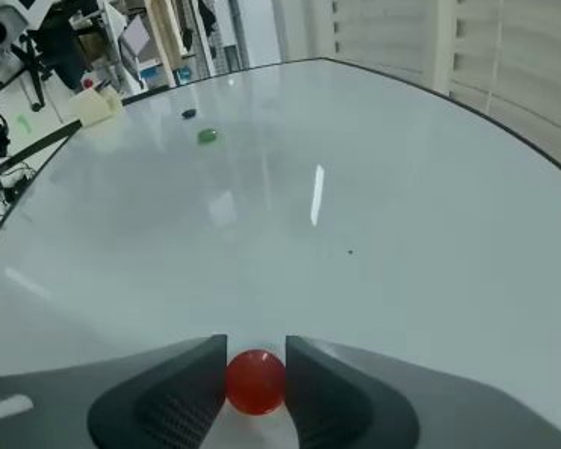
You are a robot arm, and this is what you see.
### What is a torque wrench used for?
It is used to tighten bolts or nuts to a specific torque.

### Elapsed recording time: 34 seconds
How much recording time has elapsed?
34 seconds

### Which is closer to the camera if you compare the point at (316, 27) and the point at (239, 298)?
Pretty sure it's the point at (239, 298).

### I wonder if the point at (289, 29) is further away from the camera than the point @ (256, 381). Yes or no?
Yes

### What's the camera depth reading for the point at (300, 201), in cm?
20 cm, roughly.

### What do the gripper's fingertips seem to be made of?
Dark rubber or plastic

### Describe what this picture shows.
A glossy, pale table fills most of the view, with two dark gripper fingers at the bottom on either side of a shiny round object. Farther back on the table are a couple of small items, and a cluttered room area is visible at the upper left. Pale, slatted panels run along the upper right.

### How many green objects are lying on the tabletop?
There is one green object on the tabletop.

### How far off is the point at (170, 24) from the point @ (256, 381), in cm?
Close to 256 cm.

